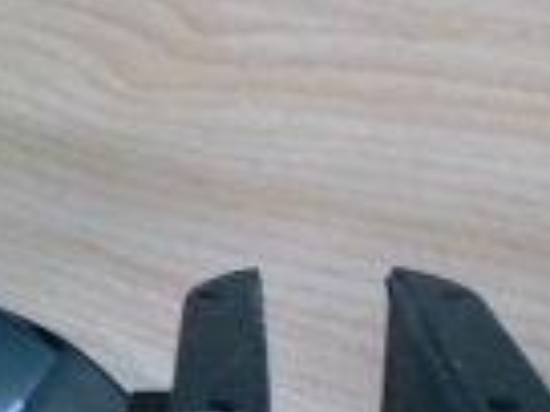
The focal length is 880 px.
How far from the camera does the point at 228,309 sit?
0.092 metres

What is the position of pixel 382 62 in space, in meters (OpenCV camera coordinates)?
(0.025, -0.034, 0.215)

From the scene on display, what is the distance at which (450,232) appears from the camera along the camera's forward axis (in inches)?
6.85

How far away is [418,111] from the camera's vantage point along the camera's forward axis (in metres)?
0.200

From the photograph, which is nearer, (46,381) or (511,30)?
(46,381)

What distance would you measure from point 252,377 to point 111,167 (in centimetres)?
13.5

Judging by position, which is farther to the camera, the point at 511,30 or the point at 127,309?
the point at 511,30

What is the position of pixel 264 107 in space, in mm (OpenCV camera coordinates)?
(-3, -23, 211)

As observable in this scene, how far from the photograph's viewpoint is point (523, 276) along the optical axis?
16.4 centimetres

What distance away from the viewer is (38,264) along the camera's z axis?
0.613ft

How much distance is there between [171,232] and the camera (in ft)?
0.614

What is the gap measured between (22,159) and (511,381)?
162 millimetres

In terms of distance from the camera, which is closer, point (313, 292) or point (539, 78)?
point (313, 292)

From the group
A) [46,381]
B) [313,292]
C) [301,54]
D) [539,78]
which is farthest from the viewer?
[301,54]

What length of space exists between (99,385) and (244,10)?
0.128 metres

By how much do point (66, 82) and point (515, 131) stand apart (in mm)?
115

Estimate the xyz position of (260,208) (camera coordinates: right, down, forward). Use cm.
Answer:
(-0.3, 0.1, 18.8)

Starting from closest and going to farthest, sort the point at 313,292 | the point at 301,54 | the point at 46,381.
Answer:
1. the point at 46,381
2. the point at 313,292
3. the point at 301,54

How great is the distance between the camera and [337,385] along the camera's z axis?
0.504 ft

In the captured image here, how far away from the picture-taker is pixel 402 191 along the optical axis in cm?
18.4

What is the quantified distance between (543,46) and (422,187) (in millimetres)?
52

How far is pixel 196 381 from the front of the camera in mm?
77

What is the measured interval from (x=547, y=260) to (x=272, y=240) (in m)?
0.054
